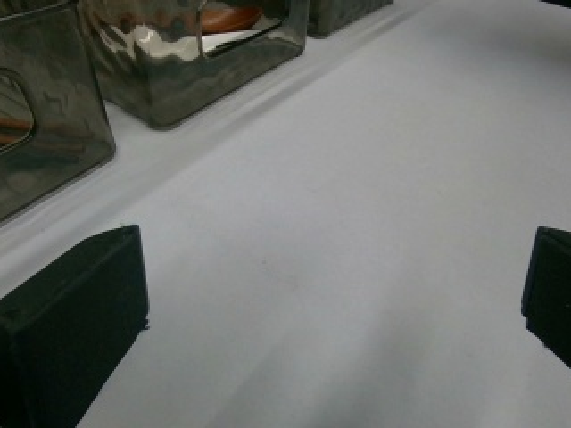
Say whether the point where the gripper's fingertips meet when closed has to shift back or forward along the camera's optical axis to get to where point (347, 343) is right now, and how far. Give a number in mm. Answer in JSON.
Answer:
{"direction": "forward", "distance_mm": 32}

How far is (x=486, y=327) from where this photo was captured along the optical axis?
0.154 m

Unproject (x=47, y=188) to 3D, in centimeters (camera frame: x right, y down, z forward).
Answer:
(-10.9, -1.2, 18.0)

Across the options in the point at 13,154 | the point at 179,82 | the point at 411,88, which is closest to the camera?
the point at 13,154

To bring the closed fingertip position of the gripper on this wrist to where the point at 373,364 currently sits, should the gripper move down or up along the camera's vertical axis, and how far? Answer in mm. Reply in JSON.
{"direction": "down", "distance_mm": 48}

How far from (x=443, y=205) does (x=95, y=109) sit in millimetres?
178

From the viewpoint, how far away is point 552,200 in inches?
8.26

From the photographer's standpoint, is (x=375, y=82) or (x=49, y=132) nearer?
(x=49, y=132)

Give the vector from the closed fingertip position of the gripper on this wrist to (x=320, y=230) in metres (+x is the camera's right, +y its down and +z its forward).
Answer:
(0.003, 0.000, 0.069)

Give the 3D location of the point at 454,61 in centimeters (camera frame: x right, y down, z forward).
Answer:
(14.2, -12.8, 31.8)

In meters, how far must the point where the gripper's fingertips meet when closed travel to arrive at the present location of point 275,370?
0.056

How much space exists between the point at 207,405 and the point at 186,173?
0.376 ft

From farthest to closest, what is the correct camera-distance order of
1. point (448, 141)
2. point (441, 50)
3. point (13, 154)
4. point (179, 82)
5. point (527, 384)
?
1. point (441, 50)
2. point (448, 141)
3. point (179, 82)
4. point (13, 154)
5. point (527, 384)

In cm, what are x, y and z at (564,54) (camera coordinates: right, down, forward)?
(26.1, -14.9, 34.9)

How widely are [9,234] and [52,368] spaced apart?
13.8 cm

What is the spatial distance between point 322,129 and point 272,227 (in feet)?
0.281

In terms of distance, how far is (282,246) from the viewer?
175mm

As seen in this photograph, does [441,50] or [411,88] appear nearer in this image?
[411,88]

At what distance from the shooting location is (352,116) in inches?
9.86

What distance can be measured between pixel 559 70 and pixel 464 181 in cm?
20.4

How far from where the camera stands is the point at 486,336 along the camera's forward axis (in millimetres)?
151

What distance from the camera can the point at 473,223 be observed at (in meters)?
0.193

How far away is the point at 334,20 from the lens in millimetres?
326

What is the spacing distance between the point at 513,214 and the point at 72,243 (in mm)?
214

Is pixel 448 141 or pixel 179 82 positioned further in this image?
pixel 448 141

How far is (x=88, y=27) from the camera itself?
0.206 metres

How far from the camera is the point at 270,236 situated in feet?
0.584
